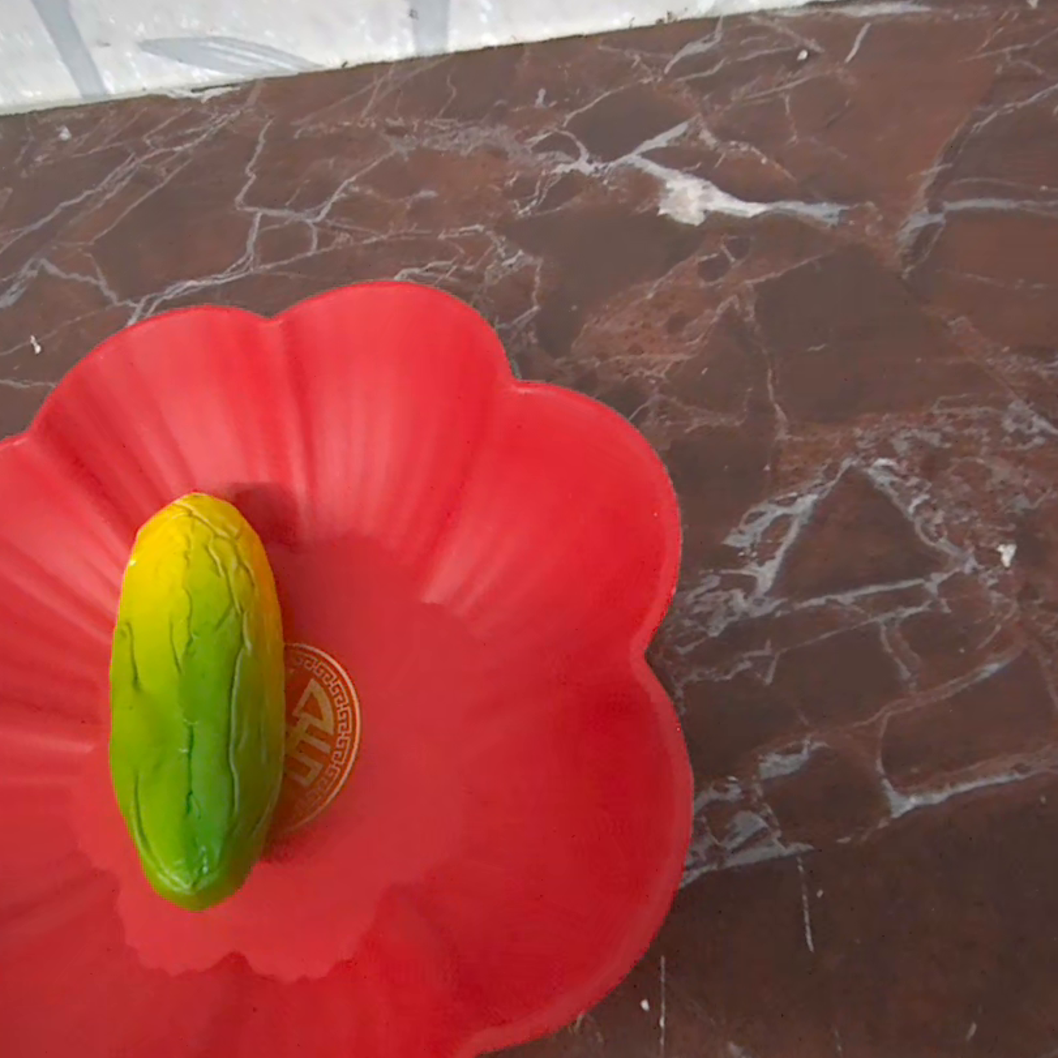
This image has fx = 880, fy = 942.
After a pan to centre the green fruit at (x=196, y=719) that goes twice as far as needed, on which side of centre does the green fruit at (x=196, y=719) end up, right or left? Right.
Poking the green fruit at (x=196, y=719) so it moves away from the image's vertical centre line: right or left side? Right.
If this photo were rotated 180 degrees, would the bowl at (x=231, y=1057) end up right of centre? Yes.
